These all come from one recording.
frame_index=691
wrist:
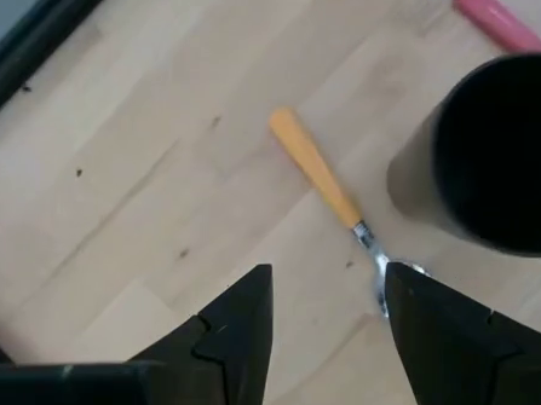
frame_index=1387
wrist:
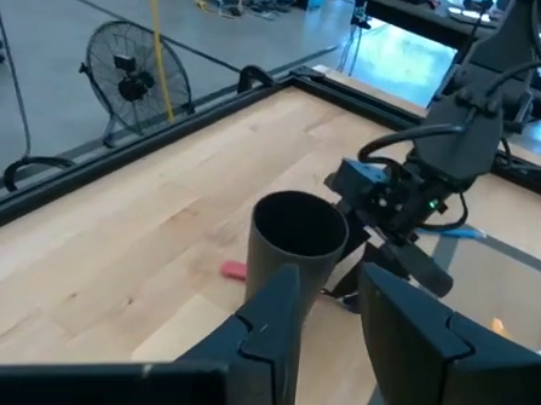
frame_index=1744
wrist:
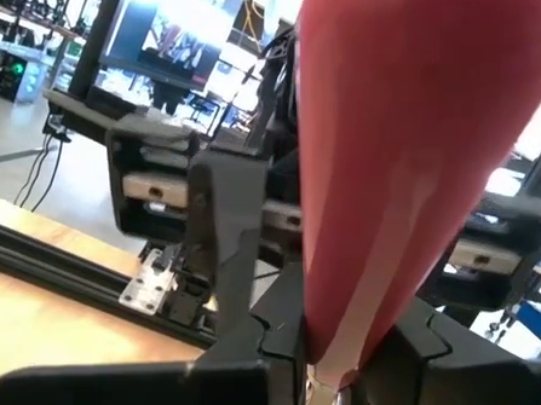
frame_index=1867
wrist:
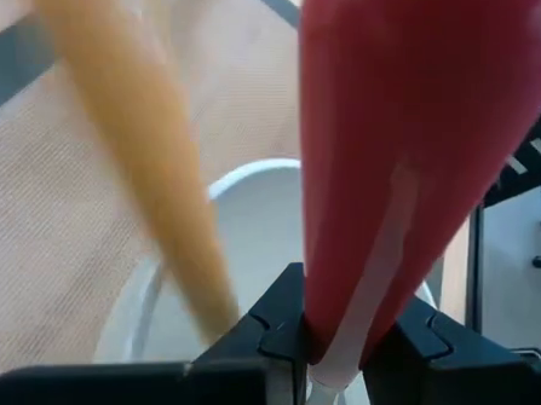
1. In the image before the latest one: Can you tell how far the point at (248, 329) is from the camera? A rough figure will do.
~7 cm
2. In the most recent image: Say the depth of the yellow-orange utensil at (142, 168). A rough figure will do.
~19 cm
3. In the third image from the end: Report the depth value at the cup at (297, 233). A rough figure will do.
~35 cm
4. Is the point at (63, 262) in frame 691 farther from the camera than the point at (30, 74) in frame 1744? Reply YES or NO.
NO
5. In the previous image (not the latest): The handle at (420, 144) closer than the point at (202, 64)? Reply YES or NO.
YES
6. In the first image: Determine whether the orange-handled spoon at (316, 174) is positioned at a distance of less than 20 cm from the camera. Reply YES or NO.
NO
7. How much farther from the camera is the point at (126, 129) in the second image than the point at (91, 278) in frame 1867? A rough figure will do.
194 cm
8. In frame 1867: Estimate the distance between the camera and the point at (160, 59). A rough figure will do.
~23 cm
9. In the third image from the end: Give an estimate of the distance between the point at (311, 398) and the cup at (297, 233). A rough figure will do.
~14 cm
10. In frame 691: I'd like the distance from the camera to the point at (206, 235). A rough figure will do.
~28 cm
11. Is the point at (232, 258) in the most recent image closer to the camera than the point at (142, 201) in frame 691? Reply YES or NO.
YES
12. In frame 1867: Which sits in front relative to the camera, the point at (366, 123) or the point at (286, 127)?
the point at (366, 123)
